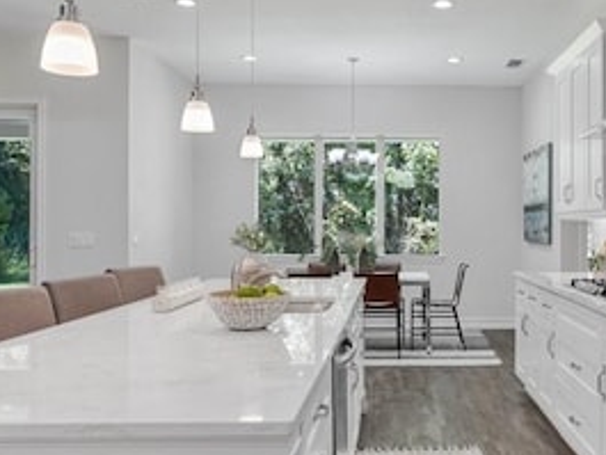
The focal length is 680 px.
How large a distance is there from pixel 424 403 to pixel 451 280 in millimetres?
3588

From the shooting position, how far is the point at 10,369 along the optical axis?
5.98ft

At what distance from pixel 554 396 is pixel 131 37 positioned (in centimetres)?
470

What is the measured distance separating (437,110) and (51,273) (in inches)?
177

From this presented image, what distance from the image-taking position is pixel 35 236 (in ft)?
21.1

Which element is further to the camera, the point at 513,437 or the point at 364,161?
the point at 364,161

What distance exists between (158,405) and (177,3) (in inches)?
174

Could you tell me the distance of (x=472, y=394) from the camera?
15.7ft

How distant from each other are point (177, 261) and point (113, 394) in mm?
6355

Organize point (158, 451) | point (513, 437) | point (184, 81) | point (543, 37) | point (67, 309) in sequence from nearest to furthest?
point (158, 451)
point (67, 309)
point (513, 437)
point (543, 37)
point (184, 81)

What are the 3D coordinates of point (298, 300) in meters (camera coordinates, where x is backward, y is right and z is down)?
(-3.13, 0.00, 0.33)

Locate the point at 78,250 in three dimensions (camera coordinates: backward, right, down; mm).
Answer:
(-6390, -1904, 200)

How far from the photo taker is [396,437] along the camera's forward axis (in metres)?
3.84

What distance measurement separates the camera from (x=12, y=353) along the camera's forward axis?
6.74 feet

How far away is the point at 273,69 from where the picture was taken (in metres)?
7.45

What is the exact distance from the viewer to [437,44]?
6096 millimetres

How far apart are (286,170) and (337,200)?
695 mm

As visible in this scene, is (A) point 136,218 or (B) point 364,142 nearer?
(A) point 136,218

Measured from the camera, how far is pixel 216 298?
2.31m

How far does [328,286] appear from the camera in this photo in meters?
3.79

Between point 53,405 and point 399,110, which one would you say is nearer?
point 53,405

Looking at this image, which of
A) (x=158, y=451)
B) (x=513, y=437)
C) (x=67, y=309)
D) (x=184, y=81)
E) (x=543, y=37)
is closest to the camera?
(x=158, y=451)

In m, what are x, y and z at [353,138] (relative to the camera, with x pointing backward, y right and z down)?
(-8.17, 0.64, -1.07)
